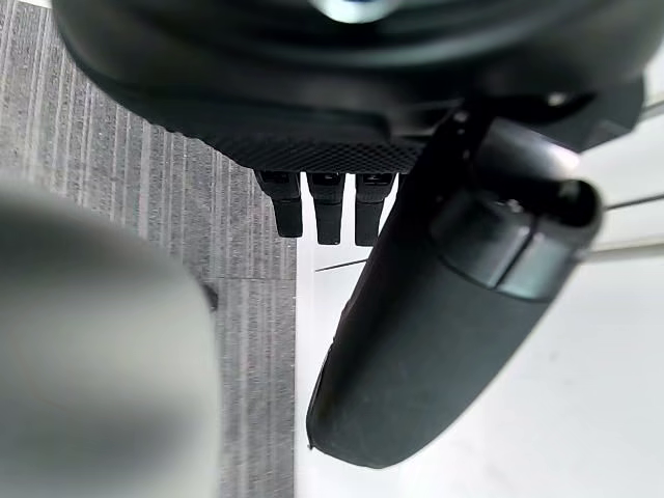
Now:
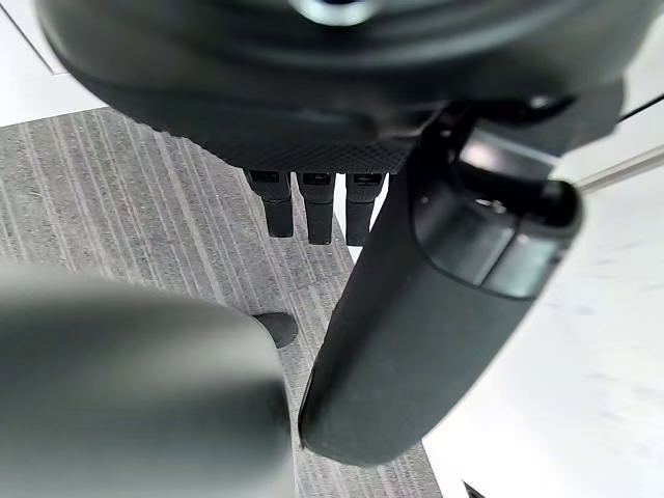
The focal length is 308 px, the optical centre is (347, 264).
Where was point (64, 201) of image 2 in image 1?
[18, 93]
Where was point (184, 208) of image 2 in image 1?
[144, 152]
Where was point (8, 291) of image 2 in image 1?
out of view
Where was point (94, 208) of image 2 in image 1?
[47, 112]
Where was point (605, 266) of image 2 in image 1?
hidden
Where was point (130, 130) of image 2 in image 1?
hidden
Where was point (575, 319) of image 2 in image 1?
hidden
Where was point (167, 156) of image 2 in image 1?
hidden
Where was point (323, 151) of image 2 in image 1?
on the gripper
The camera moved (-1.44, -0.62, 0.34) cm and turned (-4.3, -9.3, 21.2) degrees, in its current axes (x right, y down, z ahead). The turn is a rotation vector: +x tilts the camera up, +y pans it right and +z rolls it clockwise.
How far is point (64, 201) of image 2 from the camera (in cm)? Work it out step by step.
In image 1: (18, 93)
Lens distortion: too large to triangulate
Depth by eye ≈ 55.2 cm
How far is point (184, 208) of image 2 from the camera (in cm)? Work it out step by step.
In image 1: (144, 152)
Lens distortion: small
Corrected for the turn = (144, 152) rotated by (4.3, 9.3, -21.2) degrees = (178, 205)
Disparity in x = 178 − 184 = -6 px, too small to triangulate
Depth by eye ≈ 60.4 cm
